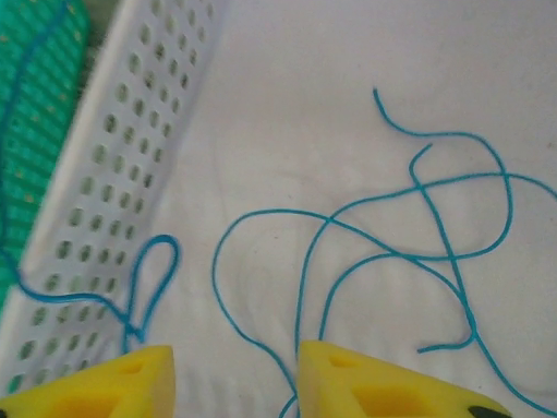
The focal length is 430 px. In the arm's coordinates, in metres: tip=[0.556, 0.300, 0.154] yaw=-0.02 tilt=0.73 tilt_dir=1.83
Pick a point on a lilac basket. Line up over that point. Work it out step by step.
Lilac basket: at (132, 136)
Spot straight below the gripper: (298, 334)
Offset right in the image ≈ -0.069 m
Offset up in the image ≈ 0.095 m
Image right, in the arm's axes = (cos(yaw), sin(yaw)) = (cos(-0.02), sin(-0.02)) = (1.000, -0.020)
Image up, in the arm's axes = (-sin(yaw), cos(yaw)) = (0.020, 1.000)
Move = offset right × image right + offset up × image up = -0.069 × (1.000, -0.020) + 0.095 × (0.020, 1.000) = (-0.067, 0.096) m
Target = tip + move = (0.556, 0.300) + (-0.067, 0.096) = (0.489, 0.396) m
Distance to move = √((-0.067)² + 0.096²) = 0.117 m
Lined up already (within 0.02 m)? 0.117 ≥ 0.02, so no
